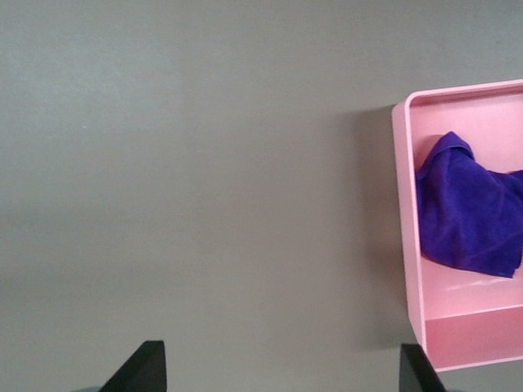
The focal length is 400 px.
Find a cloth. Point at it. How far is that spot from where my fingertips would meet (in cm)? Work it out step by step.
Where the fingertips would meet: pixel (287, 352), depth ~ 16.4 cm
Cloth: pixel (471, 217), depth ~ 49.8 cm
Forward = object depth - fingertip depth = 49.8 - 16.4 = 33.4 cm
Right of the fingertips ~ 20.8 cm
Down from the fingertips ~ -4.7 cm
Distance = sqrt(forward**2 + right**2 + down**2) = sqrt(33.4**2 + 20.8**2 + (-4.7)**2) = 39.6 cm
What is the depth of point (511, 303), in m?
0.565
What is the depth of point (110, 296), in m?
0.540
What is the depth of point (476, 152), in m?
0.515
